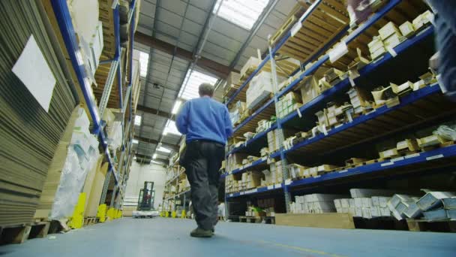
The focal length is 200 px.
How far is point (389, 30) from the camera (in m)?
2.727
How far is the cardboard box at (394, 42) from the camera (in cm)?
262.5
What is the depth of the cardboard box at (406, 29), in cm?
248.0
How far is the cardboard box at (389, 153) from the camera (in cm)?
248.0
